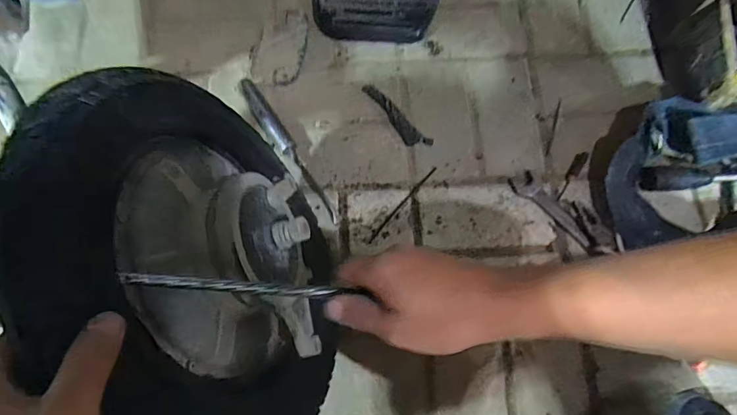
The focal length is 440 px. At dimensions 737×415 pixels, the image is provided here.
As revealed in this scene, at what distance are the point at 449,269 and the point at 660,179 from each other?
45.1cm

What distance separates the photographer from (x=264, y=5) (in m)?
0.70

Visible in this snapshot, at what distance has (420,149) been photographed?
628mm

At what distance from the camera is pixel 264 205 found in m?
0.41

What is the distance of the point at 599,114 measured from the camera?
0.64 metres

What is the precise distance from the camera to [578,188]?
2.001ft

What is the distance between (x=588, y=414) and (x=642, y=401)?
6.3 cm

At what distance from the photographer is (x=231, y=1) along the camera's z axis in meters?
0.72

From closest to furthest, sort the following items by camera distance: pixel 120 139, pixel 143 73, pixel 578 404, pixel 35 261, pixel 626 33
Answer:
pixel 35 261 < pixel 120 139 < pixel 143 73 < pixel 578 404 < pixel 626 33

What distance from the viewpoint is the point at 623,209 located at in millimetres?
582

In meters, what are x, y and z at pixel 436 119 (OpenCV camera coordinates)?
(0.100, -0.128, 0.646)

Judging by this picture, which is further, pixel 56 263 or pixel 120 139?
pixel 120 139

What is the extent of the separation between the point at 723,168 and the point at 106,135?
751 mm

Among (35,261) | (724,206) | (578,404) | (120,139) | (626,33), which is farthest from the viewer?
(626,33)

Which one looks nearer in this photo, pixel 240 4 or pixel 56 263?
pixel 56 263

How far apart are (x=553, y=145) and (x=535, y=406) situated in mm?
350

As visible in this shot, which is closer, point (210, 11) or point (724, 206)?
point (724, 206)

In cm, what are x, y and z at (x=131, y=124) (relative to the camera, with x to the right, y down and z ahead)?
(-19.3, -6.8, 36.0)

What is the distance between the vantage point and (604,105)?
2.104ft

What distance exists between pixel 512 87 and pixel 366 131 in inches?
9.11

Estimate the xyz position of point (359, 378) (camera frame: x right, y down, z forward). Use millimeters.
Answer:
(-11, 212, 549)

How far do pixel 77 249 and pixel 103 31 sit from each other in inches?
21.88

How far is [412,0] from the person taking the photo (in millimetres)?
666
